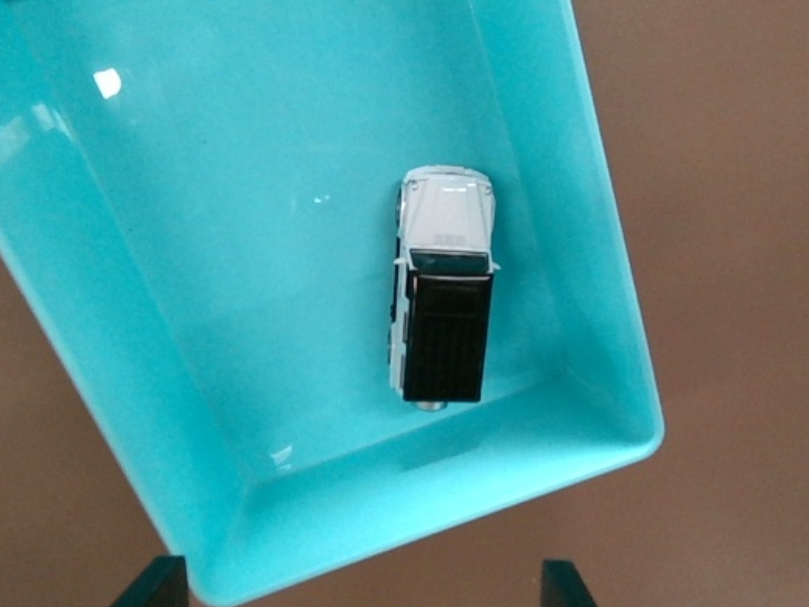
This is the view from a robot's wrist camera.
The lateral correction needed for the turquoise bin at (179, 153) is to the left.
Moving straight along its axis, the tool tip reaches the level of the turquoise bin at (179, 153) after 17.4 centimeters.
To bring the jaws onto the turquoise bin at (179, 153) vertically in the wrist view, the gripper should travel 14.8 centimeters up.
